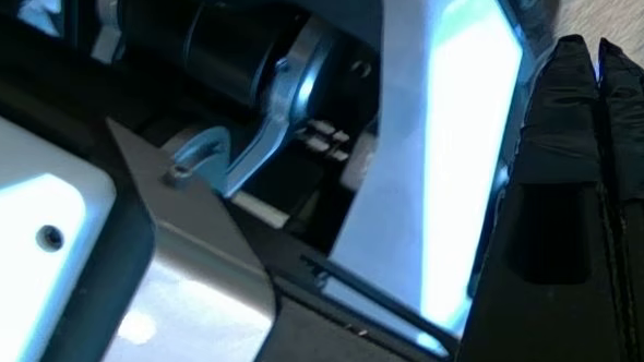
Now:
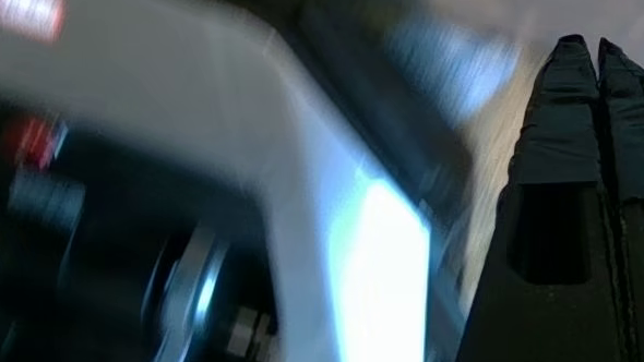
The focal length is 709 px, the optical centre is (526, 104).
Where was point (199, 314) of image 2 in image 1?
[299, 102]
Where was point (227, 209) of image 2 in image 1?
[347, 1]
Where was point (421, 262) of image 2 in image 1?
[509, 80]
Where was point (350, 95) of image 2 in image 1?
out of view
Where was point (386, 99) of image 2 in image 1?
out of view
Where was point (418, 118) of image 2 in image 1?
out of view
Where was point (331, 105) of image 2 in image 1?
out of view
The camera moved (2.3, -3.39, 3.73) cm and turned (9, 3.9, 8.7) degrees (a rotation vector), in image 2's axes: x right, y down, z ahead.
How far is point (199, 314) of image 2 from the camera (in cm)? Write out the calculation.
In image 1: (299, 102)
Lens distortion: small
Corrected for the turn = (299, 102) rotated by (-9, -3.9, -8.7) degrees = (252, 255)
Shift in y = 255 − 314 = -59 px
Pixels from centre = 255 − 104 = 151 px
Depth = (focal length × move down − pixels from centre × move ahead) ÷ shift = (709 × (-3.39) − 151 × 3.73) ÷ (-59) = (-2403.51 − 563.23) ÷ (-59) = -2966.74 ÷ (-59) = 50.3 cm
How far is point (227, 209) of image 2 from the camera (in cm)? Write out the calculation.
In image 1: (347, 1)
Lens distortion: small
Corrected for the turn = (347, 1) rotated by (-9, -3.9, -8.7) degrees = (291, 144)
Shift in y = 144 − 209 = -65 px
Pixels from centre = 144 − 104 = 40 px
Depth = (focal length × move down − pixels from centre × move ahead) ÷ shift = (709 × (-3.39) − 40 × 3.73) ÷ (-65) = (-2403.51 − 149.2) ÷ (-65) = -2552.71 ÷ (-65) = 39.3 cm
